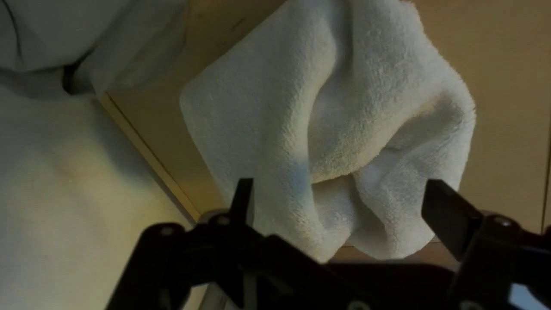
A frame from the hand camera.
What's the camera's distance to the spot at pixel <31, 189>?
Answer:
31.8 cm
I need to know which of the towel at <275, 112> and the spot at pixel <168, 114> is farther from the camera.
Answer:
the spot at pixel <168, 114>
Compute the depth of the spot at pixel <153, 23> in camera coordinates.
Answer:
25.5 cm
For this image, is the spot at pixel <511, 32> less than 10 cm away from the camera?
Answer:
no
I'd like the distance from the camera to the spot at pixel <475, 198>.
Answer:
32.4 cm
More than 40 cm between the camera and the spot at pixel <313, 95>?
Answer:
no
